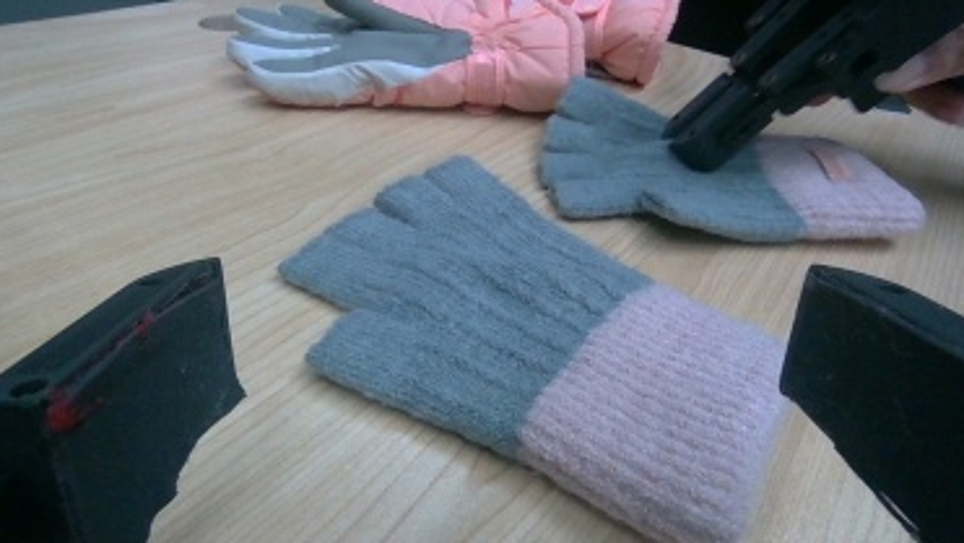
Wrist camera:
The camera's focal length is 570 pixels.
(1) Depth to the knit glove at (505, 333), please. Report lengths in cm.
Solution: 17.0 cm
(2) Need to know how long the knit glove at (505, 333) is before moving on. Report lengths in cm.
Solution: 15.3 cm
